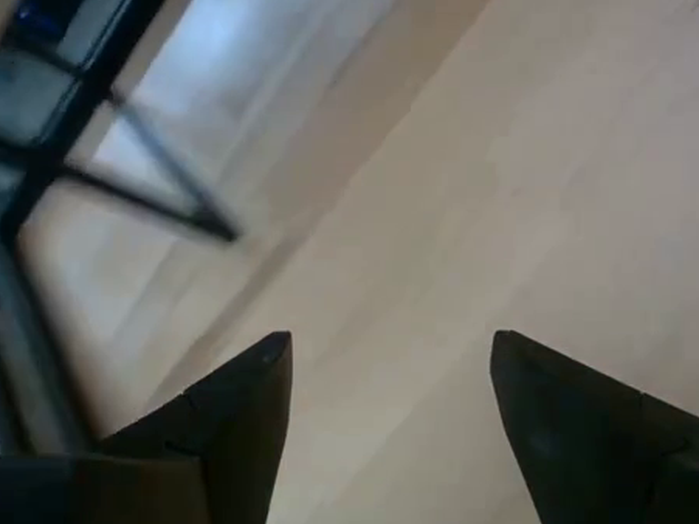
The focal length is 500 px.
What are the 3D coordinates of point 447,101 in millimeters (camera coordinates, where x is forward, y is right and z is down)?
(228, 44, -72)

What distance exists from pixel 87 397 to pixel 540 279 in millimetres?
305

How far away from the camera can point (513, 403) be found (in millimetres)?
94

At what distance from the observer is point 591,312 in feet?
0.576

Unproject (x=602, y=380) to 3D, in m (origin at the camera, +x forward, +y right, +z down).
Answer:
(0.080, 0.041, 0.019)

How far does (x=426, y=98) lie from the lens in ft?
0.768

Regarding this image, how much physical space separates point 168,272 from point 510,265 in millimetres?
216

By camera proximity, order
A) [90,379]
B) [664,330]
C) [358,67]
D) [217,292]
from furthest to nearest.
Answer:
[90,379]
[217,292]
[358,67]
[664,330]

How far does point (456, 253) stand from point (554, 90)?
0.245ft

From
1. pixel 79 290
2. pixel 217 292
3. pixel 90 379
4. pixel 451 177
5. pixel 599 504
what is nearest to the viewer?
pixel 599 504

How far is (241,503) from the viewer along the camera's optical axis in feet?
0.269

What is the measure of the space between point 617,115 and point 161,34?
33.2 centimetres

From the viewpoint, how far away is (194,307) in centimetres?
29.6

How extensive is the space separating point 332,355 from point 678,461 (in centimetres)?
18.3

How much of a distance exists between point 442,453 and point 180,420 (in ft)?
0.494

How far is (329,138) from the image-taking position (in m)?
0.264

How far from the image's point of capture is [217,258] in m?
0.294

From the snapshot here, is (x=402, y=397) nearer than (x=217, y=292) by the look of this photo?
Yes

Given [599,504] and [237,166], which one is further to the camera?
[237,166]

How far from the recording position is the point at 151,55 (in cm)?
38.2

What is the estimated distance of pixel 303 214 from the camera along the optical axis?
26.3 cm

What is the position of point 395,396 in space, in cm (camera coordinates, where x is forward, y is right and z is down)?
(21.0, 1.9, 5.6)

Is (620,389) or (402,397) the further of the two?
(402,397)
